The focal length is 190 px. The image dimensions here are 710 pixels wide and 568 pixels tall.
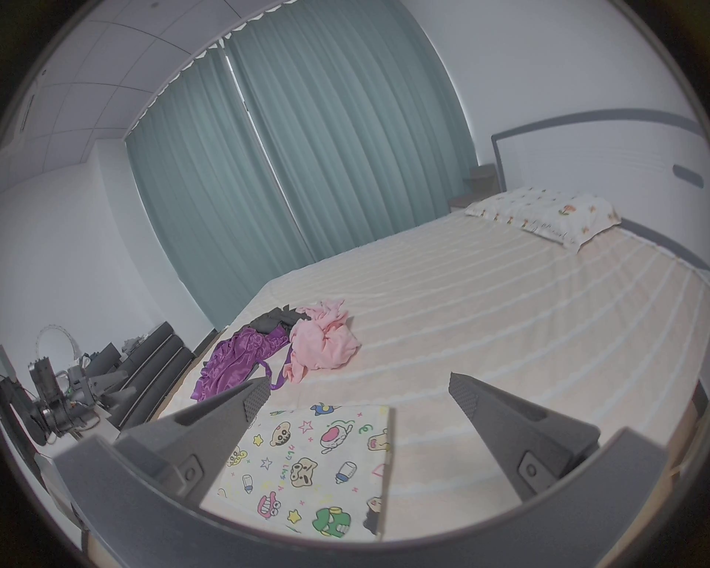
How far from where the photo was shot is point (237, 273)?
182.7 cm

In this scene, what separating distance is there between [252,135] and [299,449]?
1941 mm

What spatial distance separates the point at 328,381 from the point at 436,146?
5.781ft

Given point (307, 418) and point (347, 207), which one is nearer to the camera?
point (307, 418)

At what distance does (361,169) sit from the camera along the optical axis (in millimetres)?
1383

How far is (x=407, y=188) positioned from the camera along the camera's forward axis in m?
1.439

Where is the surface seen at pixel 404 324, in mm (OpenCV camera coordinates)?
(130, 103, 485)

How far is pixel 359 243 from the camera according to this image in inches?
65.09

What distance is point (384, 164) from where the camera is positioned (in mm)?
1360

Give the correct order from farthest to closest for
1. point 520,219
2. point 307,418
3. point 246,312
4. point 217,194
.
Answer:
1. point 217,194
2. point 246,312
3. point 520,219
4. point 307,418

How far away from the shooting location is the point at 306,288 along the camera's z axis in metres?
1.020

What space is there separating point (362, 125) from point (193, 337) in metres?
2.734

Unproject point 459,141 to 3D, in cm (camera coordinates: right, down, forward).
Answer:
(87.4, -118.8, 123.5)

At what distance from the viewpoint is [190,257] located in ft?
5.670

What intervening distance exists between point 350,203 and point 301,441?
1.555 meters

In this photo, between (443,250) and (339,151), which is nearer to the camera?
(443,250)

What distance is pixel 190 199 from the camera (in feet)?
4.764

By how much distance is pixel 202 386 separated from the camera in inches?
18.56

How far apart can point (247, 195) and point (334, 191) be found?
78.3 centimetres

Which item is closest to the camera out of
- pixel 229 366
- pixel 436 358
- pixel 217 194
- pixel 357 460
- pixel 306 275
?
pixel 357 460

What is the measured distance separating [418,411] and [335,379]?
0.203 m

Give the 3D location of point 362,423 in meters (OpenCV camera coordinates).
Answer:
(0.013, 0.218, 0.261)

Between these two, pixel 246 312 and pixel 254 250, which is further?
pixel 254 250
